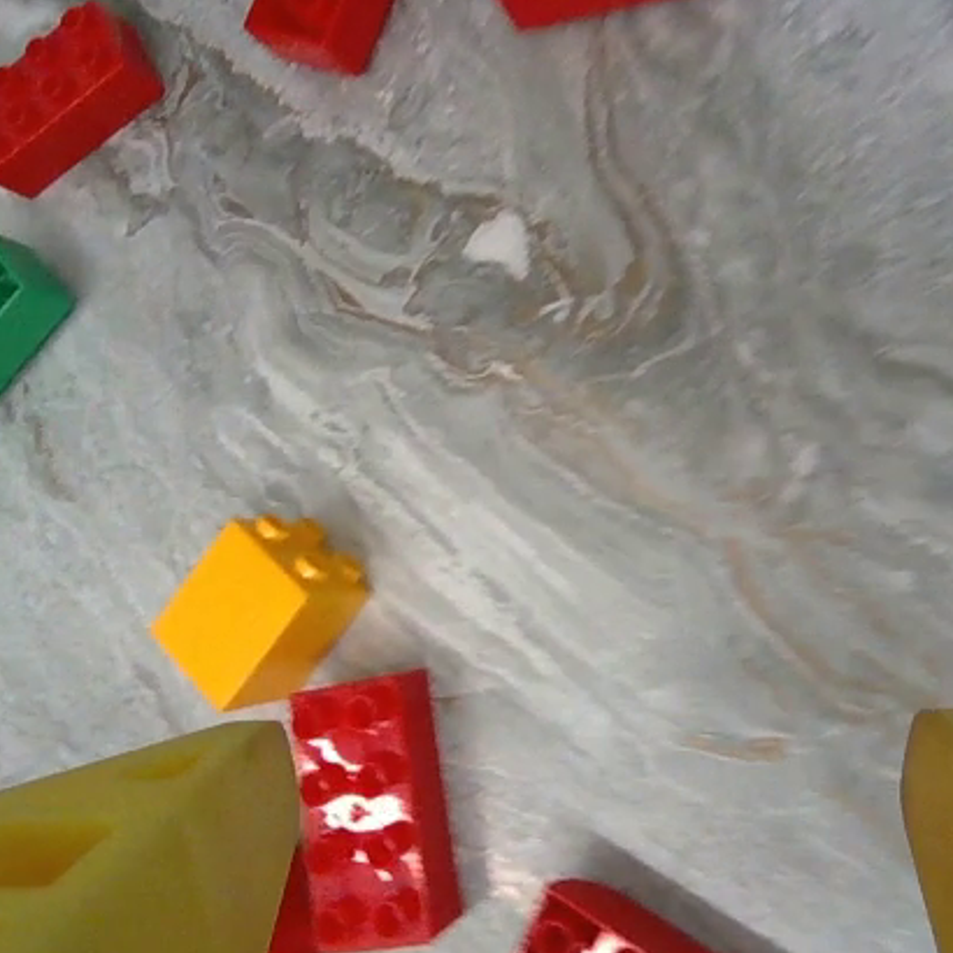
Considering only horizontal position, should the orange-yellow brick at pixel (x=266, y=603) be moved right or left to be centred in the frame?
=> right
In the camera image, is the red lego at pixel (x=84, y=77) up or down from the orange-yellow brick at pixel (x=266, y=603)?
=> up
Consider the red lego at pixel (x=84, y=77). Is the orange-yellow brick at pixel (x=266, y=603) to its right or its left in the image?
=> right
If we drive the gripper forward 0.2m, do the fingertips stop short of the point where they'd be even with the orange-yellow brick at pixel (x=266, y=603)? Answer yes or no.
=> no
